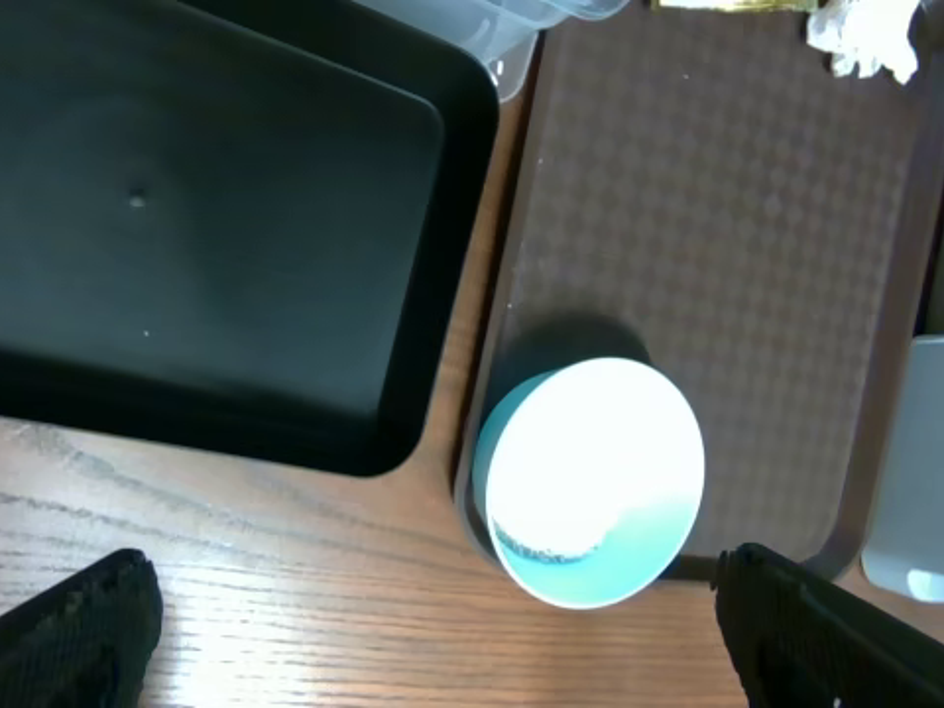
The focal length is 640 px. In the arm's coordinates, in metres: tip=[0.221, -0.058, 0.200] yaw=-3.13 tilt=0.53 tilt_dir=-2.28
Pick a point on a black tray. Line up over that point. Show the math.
Black tray: pixel (142, 189)
Going straight down, the gripper lands at: (264, 400)
Error right in the picture ≈ -0.050 m
Error up in the picture ≈ 0.091 m
Picture right, in the arm's axes = (cos(yaw), sin(yaw)) = (cos(-3.13), sin(-3.13)) = (-1.000, -0.012)
Picture up, in the arm's axes = (-sin(yaw), cos(yaw)) = (0.012, -1.000)
Move = error right × picture right + error up × picture up = -0.050 × (-1.000, -0.012) + 0.091 × (0.012, -1.000) = (0.051, -0.090) m
Goal = tip + move = (0.221, -0.058) + (0.051, -0.090) = (0.272, -0.148) m
Distance to move = √(0.051² + (-0.090)²) = 0.103 m
Lined up before the move (within 0.02 m)? 0.103 ≥ 0.02, so no
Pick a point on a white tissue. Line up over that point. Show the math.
White tissue: pixel (858, 28)
Going straight down, the gripper lands at: (264, 400)
Error right in the picture ≈ 0.320 m
Error up in the picture ≈ 0.204 m
Picture right, in the arm's axes = (cos(yaw), sin(yaw)) = (cos(-3.13), sin(-3.13)) = (-1.000, -0.012)
Picture up, in the arm's axes = (-sin(yaw), cos(yaw)) = (0.012, -1.000)
Move = error right × picture right + error up × picture up = 0.320 × (-1.000, -0.012) + 0.204 × (0.012, -1.000) = (-0.318, -0.208) m
Goal = tip + move = (0.221, -0.058) + (-0.318, -0.208) = (-0.097, -0.266) m
Distance to move = √((-0.318)² + (-0.208)²) = 0.380 m
Lined up before the move (within 0.02 m)? 0.380 ≥ 0.02, so no
